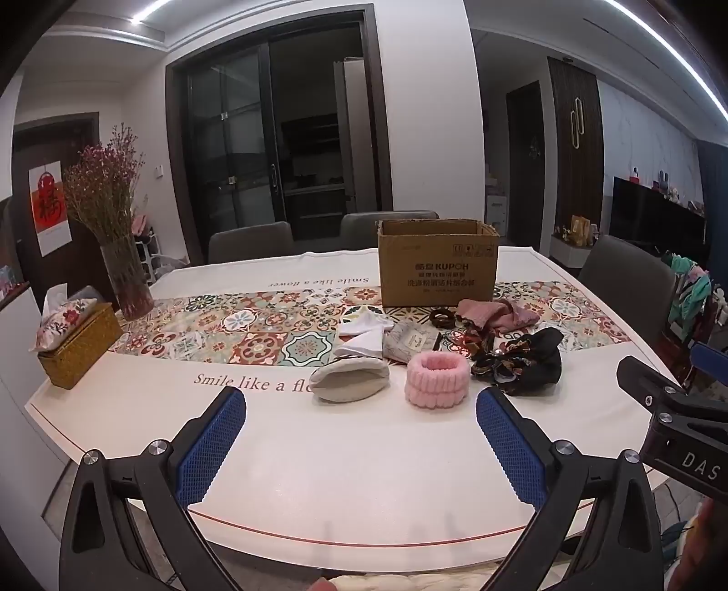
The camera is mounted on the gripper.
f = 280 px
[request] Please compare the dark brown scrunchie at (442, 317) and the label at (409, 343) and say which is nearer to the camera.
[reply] The label
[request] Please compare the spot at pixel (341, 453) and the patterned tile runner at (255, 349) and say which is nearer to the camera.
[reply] The spot at pixel (341, 453)
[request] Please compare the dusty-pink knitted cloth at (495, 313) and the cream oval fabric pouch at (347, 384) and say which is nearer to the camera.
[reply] The cream oval fabric pouch
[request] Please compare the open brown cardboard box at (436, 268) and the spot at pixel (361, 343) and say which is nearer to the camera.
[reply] The spot at pixel (361, 343)
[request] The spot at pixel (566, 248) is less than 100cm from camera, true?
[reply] Nope
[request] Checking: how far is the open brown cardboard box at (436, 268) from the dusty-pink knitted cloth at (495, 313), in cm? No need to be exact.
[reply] 14cm
